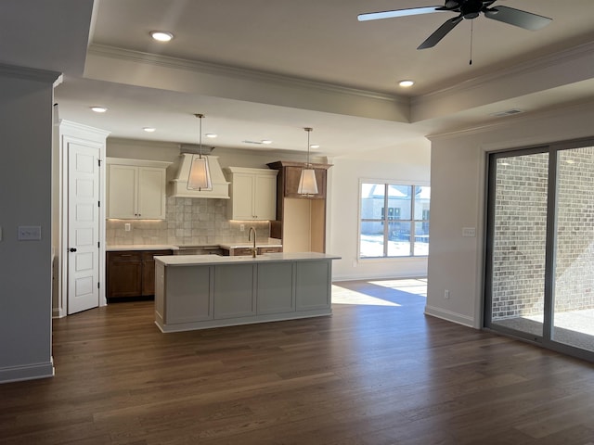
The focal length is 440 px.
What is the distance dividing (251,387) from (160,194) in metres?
4.45

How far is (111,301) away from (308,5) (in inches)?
208

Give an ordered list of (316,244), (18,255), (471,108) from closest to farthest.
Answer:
1. (18,255)
2. (471,108)
3. (316,244)

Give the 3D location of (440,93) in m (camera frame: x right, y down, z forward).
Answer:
(1.59, -1.44, 4.87)

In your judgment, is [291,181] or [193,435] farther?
[291,181]

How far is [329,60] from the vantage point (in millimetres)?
3979

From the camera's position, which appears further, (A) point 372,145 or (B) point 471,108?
(A) point 372,145

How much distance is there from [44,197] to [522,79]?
4.28 meters

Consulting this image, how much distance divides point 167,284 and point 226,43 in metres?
2.71

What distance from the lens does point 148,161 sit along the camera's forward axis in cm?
698

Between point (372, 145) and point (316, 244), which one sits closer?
point (372, 145)

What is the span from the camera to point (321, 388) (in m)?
3.46

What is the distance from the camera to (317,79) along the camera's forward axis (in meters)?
4.56

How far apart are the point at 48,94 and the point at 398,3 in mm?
2771

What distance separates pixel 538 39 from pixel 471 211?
2456 millimetres

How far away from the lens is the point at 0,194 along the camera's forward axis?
339 centimetres

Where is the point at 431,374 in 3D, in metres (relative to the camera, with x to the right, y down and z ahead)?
(1.17, 1.32, 3.83)

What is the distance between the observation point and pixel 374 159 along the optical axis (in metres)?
9.22

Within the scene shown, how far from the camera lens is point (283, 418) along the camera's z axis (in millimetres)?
2961

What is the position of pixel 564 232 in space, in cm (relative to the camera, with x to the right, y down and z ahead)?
(278, 10, 456)

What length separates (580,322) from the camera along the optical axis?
4391mm

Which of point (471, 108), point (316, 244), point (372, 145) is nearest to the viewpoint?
point (471, 108)

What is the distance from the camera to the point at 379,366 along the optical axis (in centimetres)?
400
